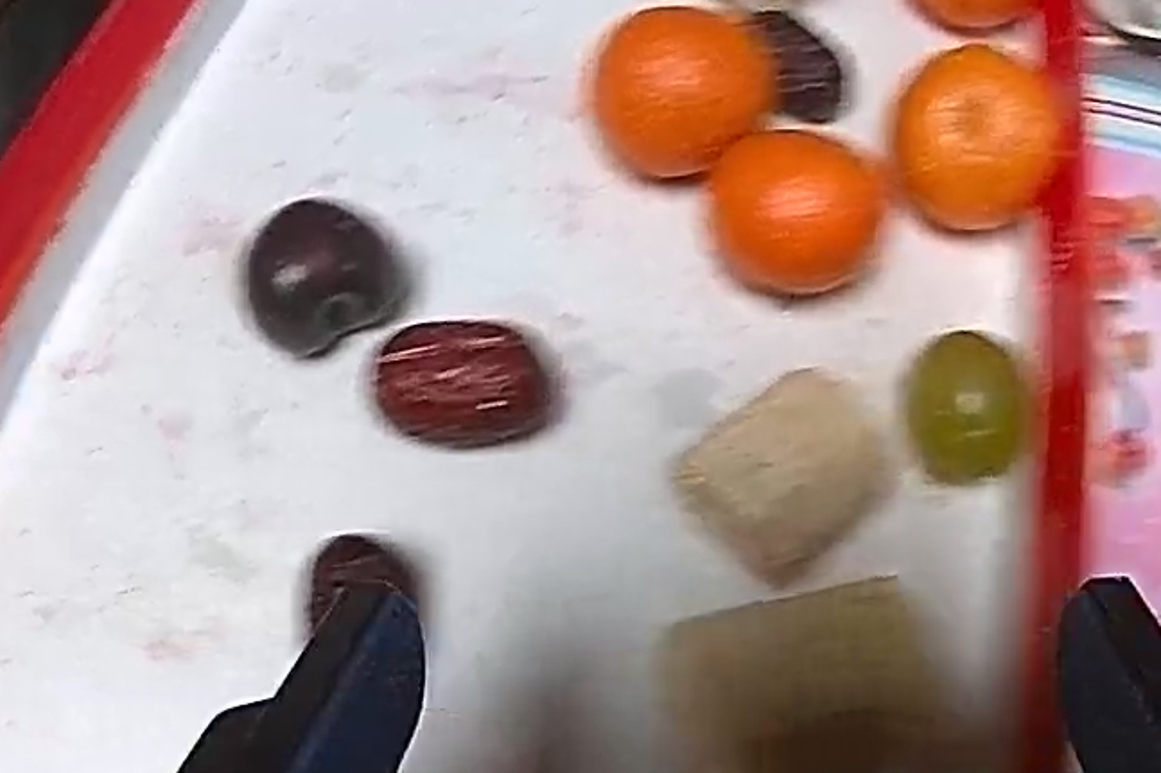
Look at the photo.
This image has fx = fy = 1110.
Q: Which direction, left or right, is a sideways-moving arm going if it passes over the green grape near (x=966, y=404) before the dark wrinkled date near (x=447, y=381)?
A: Left
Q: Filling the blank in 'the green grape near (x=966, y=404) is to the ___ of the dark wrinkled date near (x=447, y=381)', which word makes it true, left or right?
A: Right
